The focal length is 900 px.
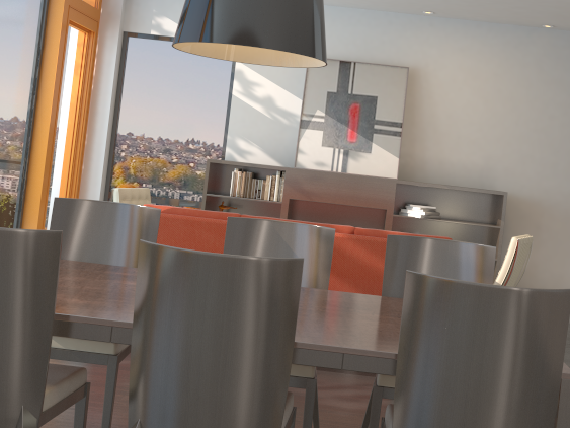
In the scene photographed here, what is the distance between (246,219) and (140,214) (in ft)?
1.57

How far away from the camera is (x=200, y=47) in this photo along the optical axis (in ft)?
11.3

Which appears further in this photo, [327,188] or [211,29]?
[327,188]

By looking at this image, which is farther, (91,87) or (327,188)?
(91,87)

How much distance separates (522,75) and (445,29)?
107 centimetres

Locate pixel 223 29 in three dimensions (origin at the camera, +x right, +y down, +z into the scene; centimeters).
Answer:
(-21, -62, 299)

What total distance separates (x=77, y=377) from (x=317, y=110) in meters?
7.71

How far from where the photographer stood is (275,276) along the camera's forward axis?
2.51 m

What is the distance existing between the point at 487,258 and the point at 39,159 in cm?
667

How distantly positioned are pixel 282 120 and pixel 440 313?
27.6 feet

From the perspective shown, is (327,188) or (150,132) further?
(150,132)

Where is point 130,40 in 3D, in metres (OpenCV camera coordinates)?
(-1.88, -2.12, 10.94)

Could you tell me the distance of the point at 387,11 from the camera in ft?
34.6

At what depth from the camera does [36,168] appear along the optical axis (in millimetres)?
9552

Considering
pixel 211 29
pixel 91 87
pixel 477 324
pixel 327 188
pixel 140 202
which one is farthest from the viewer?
pixel 91 87

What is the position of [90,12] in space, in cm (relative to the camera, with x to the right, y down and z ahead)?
(-223, -231, 1033)

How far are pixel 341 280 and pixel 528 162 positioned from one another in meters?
5.31

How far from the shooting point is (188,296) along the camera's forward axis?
2.50 meters

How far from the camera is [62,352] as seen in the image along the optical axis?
356 centimetres

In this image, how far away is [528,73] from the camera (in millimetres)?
10453

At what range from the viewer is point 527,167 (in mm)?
10503

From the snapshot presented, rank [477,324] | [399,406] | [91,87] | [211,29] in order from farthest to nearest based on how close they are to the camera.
[91,87] → [211,29] → [399,406] → [477,324]

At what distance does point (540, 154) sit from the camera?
10.5 meters
